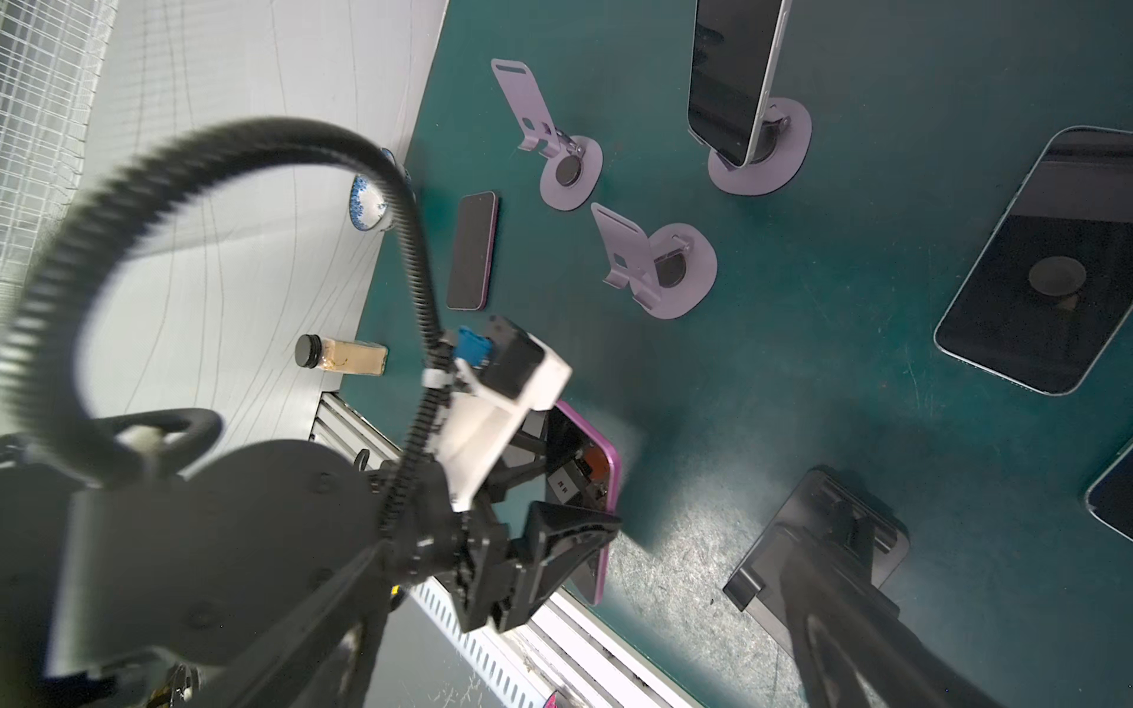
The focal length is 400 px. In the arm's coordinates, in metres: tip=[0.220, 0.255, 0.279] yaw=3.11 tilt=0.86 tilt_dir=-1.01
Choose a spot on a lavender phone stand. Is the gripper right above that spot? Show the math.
Lavender phone stand: at (667, 264)
Spot straight below the gripper: (764, 481)
Offset right in the image: about -0.069 m
Offset up in the image: about 0.181 m
Image right, in the arm's axes = (cos(yaw), sin(yaw)) = (cos(3.11), sin(3.11)) = (-1.000, 0.032)
Image up, in the arm's axes = (-sin(yaw), cos(yaw)) = (-0.032, -1.000)
Move = offset right * image right + offset up * image up = -0.069 * (-1.000, 0.032) + 0.181 * (-0.032, -1.000) = (0.063, -0.183) m
Goal = tip + move = (0.220, 0.255) + (0.063, -0.183) = (0.283, 0.072) m
Distance to move = sqrt(0.063^2 + (-0.183)^2) = 0.194 m
Lined up (within 0.02 m)? 0.194 >= 0.02, so no
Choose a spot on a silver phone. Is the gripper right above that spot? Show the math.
Silver phone: at (737, 40)
Spot straight below the gripper: (764, 481)
Offset right in the image: about 0.025 m (as if seen from straight overhead; perspective puts the point's pixel left of the landing spot)
Offset up in the image: about 0.261 m
Image right, in the arm's axes = (cos(yaw), sin(yaw)) = (cos(3.11), sin(3.11)) = (-1.000, 0.032)
Image up, in the arm's axes = (-sin(yaw), cos(yaw)) = (-0.032, -1.000)
Move = offset right * image right + offset up * image up = 0.025 * (-1.000, 0.032) + 0.261 * (-0.032, -1.000) = (-0.033, -0.260) m
Goal = tip + move = (0.220, 0.255) + (-0.033, -0.260) = (0.187, -0.005) m
Distance to move = sqrt((-0.033)^2 + (-0.260)^2) = 0.262 m
Lined up (within 0.02 m)? 0.262 >= 0.02, so no
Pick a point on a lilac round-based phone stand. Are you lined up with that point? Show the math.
Lilac round-based phone stand: at (749, 180)
Spot straight below the gripper: (764, 481)
Offset right in the image: about 0.008 m (as if seen from straight overhead; perspective puts the point's pixel left of the landing spot)
Offset up in the image: about 0.240 m
Image right, in the arm's axes = (cos(yaw), sin(yaw)) = (cos(3.11), sin(3.11)) = (-1.000, 0.032)
Image up, in the arm's axes = (-sin(yaw), cos(yaw)) = (-0.032, -1.000)
Move = offset right * image right + offset up * image up = 0.008 * (-1.000, 0.032) + 0.240 * (-0.032, -1.000) = (-0.016, -0.240) m
Goal = tip + move = (0.220, 0.255) + (-0.016, -0.240) = (0.204, 0.015) m
Distance to move = sqrt((-0.016)^2 + (-0.240)^2) = 0.241 m
Lined up (within 0.02 m)? 0.241 >= 0.02, so no
